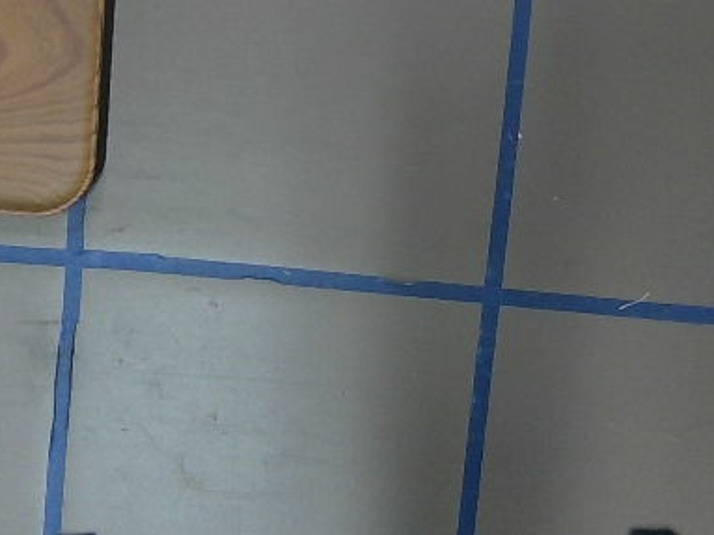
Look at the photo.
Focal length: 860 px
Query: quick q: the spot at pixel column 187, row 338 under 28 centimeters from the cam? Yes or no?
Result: no
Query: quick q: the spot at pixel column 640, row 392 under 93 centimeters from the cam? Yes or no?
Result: yes
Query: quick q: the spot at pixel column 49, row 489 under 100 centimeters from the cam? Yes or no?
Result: yes
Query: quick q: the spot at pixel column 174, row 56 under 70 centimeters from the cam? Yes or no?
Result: yes
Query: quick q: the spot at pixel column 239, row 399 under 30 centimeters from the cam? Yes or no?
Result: no
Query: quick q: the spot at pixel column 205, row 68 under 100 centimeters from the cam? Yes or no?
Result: yes
